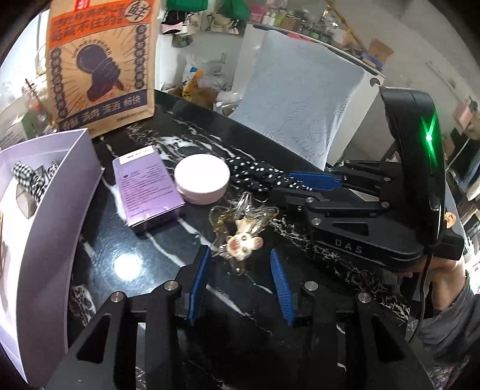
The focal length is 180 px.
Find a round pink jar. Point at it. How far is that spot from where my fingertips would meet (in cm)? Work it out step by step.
Where the fingertips would meet: pixel (238, 251), depth ≈ 13.1 cm
Round pink jar: pixel (201, 179), depth ≈ 15.7 cm
Forward = object depth - fingertip depth = 15.7 - 13.1 = 2.6 cm
Right of the fingertips ≈ -3.2 cm
Down from the fingertips ≈ -5.5 cm
Distance = sqrt(forward^2 + right^2 + down^2) = sqrt(2.6^2 + (-3.2)^2 + (-5.5)^2) = 6.9 cm
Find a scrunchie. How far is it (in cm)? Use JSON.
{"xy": [255, 174], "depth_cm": 17.8}
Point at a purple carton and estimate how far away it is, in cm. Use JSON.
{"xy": [147, 187], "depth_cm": 14.7}
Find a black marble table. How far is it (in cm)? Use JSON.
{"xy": [168, 245], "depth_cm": 13.7}
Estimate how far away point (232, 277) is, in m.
0.133
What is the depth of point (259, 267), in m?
0.142
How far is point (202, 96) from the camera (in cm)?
152.1
